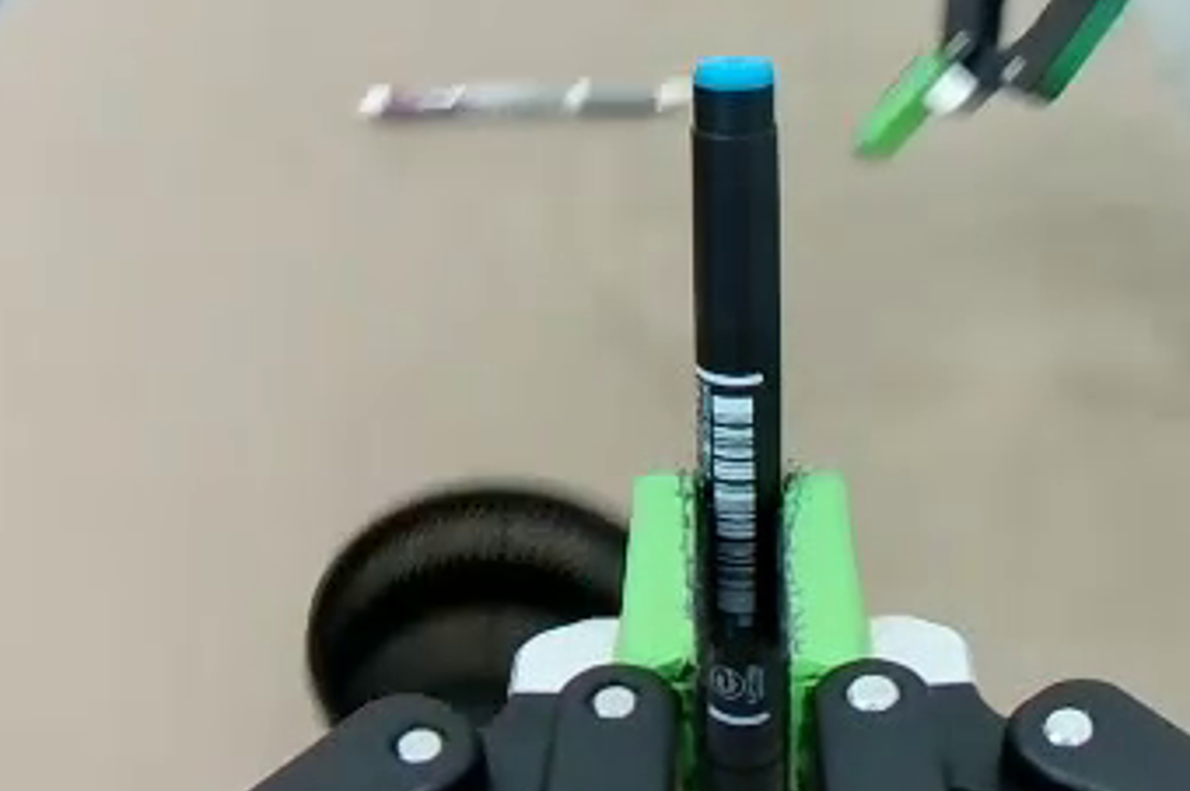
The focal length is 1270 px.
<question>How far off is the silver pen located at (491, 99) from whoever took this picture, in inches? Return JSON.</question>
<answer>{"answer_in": 20.3}</answer>
